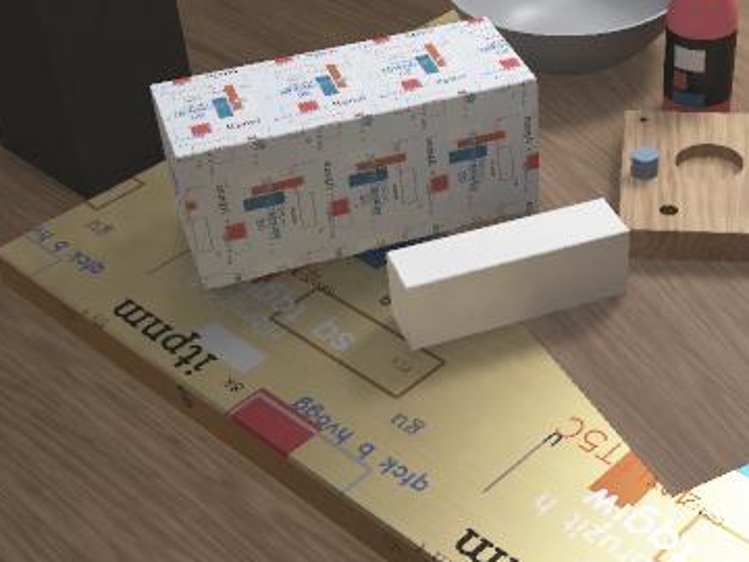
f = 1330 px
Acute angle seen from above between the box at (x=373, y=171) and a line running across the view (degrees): 17
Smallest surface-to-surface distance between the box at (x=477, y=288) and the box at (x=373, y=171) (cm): 6
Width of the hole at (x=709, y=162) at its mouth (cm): 4
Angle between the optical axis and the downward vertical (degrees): 52
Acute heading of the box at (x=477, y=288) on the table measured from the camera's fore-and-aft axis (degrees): 77
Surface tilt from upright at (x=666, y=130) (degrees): 90
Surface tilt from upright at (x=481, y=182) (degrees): 0
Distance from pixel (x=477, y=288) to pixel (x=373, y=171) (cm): 11
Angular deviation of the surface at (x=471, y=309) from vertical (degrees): 0
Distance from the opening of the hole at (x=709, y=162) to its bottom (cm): 1
